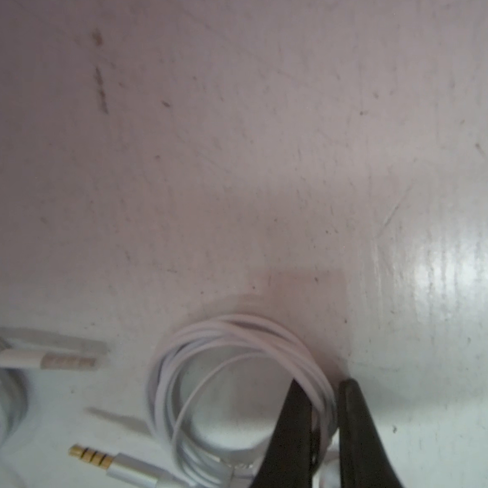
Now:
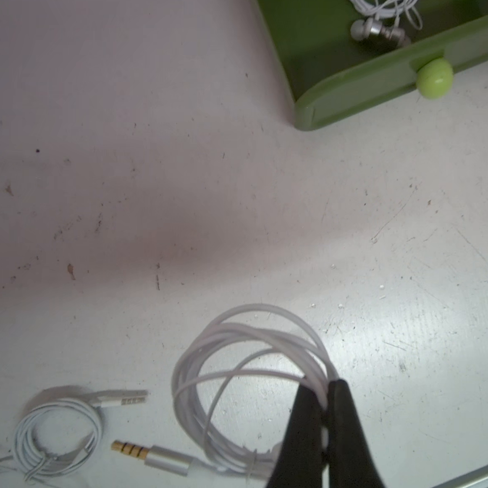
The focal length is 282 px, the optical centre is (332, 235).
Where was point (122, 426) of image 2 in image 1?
[62, 398]
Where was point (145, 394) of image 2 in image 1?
[100, 350]
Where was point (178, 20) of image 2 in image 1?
out of view
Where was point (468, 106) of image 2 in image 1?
out of view
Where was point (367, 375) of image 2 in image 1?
out of view
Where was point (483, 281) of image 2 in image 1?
out of view
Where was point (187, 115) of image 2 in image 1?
out of view
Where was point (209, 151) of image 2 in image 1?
out of view
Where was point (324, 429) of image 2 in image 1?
on the gripper
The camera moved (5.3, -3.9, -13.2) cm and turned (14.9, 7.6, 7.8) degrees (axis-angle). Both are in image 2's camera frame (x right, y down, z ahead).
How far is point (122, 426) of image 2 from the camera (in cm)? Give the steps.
Match in image 1: (62, 398)
Lens distortion: small, but non-square pixels can throw off triangulation
Estimated depth: about 19.9 cm
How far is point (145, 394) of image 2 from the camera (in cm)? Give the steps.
Match in image 1: (100, 350)
Lens distortion: small, but non-square pixels can throw off triangulation
Estimated depth: about 20.2 cm
